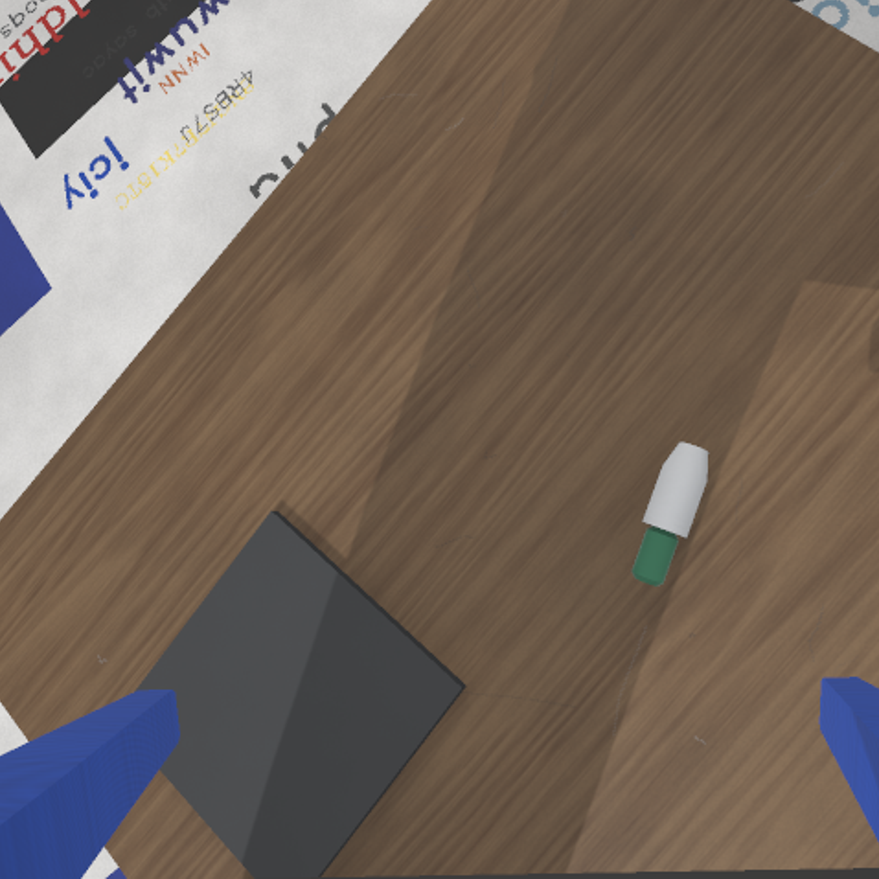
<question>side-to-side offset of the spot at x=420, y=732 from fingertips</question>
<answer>left 2.7 cm</answer>
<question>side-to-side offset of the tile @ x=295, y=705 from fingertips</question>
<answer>left 6.3 cm</answer>
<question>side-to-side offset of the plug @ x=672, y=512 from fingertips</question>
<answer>right 3.8 cm</answer>
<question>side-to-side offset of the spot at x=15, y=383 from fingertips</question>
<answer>left 17.4 cm</answer>
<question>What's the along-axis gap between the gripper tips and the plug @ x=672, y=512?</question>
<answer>about 7.4 cm</answer>
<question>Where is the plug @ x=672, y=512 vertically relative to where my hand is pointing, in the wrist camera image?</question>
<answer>up 1.0 cm</answer>
